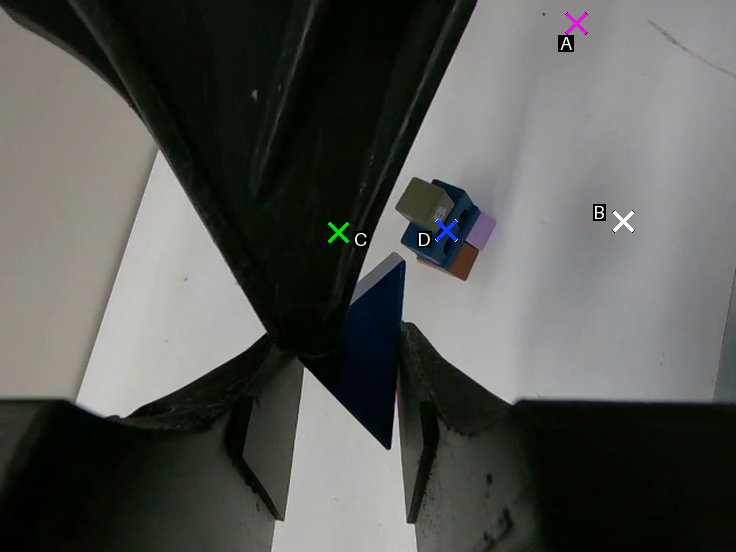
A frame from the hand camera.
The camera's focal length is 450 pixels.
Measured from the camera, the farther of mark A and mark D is mark A.
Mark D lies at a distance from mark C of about 27.7 centimetres.
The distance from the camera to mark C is 9.1 centimetres.
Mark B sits 35.8 centimetres from the camera.
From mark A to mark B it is 19.8 centimetres.
